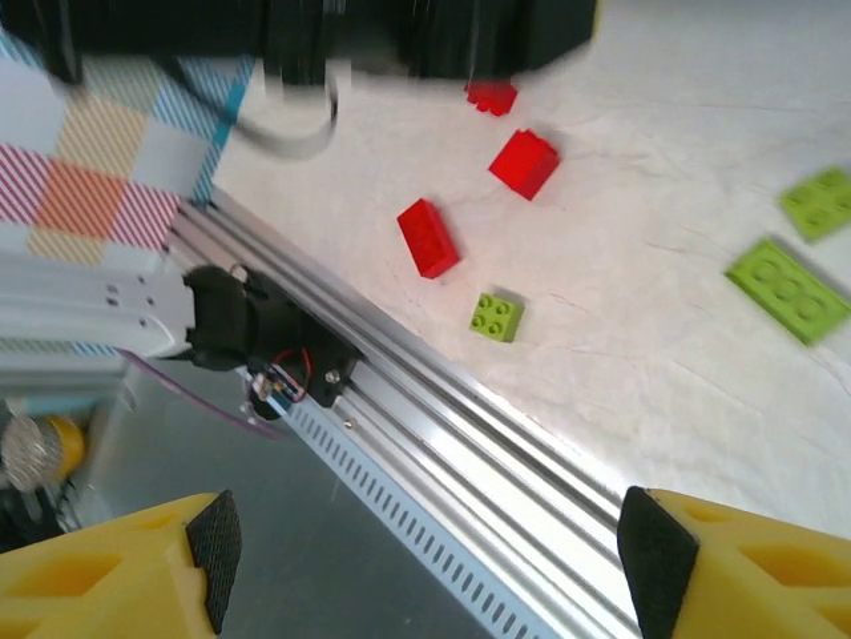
### longest dimension the red lego at (430, 242)
About 6.6 cm.

### Please work out how wide the red lego at (430, 242) is.
About 3.5 cm.

### Which is farther from the spot the photo was taken from, the red lego at (430, 242) or the lime green brick at (766, 273)?
The red lego.

### The red lego at (430, 242) to the lime green brick at (766, 273), how far?
About 24.6 cm.

